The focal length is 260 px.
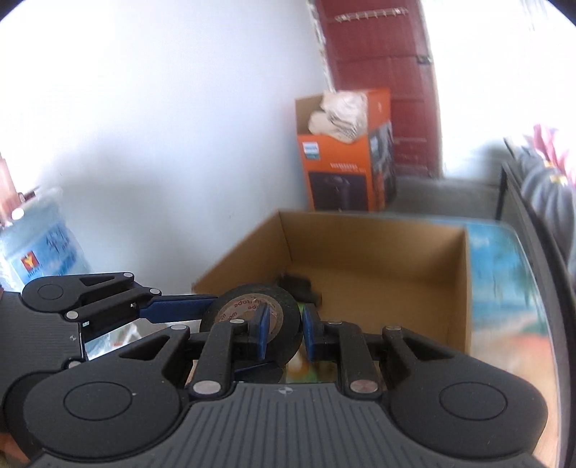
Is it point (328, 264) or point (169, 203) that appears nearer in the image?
point (328, 264)

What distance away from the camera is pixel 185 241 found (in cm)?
99.0

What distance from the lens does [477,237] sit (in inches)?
16.97

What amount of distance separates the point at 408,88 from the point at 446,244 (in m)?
1.72

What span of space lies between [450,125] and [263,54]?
132.3 cm

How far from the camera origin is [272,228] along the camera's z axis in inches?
16.92

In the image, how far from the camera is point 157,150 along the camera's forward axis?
821 mm

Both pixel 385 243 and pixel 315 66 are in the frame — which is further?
pixel 315 66

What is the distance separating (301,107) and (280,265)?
3.749ft

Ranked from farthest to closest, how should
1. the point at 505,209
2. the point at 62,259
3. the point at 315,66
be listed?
the point at 315,66
the point at 505,209
the point at 62,259

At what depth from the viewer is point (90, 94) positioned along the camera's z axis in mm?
562

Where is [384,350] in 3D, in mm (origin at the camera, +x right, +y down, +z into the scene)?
(36, 38, 88)

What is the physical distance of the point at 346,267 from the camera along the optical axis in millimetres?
428

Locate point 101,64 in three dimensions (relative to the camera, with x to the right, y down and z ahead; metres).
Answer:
(-0.589, -0.577, 0.556)

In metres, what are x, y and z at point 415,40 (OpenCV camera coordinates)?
(0.867, -1.365, 1.247)

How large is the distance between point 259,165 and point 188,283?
65.9 centimetres

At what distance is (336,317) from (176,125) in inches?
34.52

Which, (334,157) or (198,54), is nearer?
(198,54)

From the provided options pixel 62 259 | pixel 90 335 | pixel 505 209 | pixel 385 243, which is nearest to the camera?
pixel 90 335

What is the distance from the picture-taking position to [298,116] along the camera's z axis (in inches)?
51.42

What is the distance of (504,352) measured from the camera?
23.0 cm

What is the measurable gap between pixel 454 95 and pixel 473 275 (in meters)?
1.67

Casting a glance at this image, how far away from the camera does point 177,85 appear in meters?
0.82
